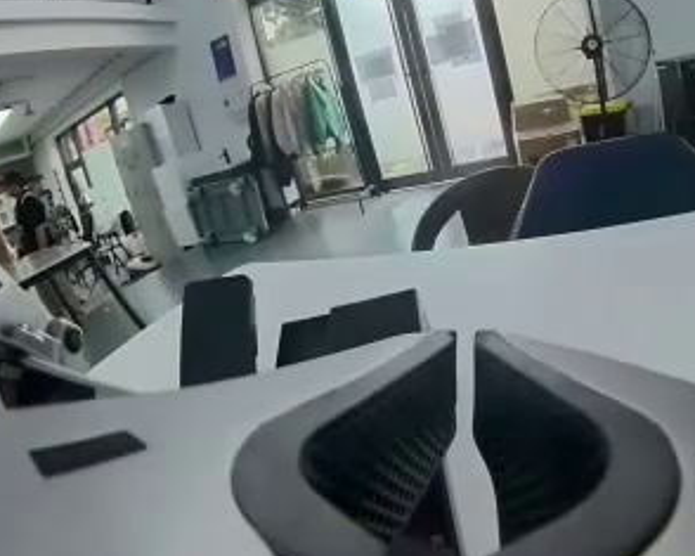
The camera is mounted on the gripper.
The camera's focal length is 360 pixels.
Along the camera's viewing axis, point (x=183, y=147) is 409.3cm out.
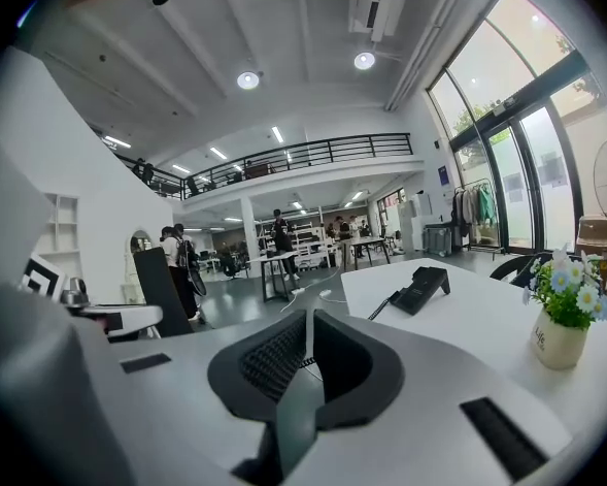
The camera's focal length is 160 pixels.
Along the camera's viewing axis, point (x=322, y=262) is 451.6cm out.
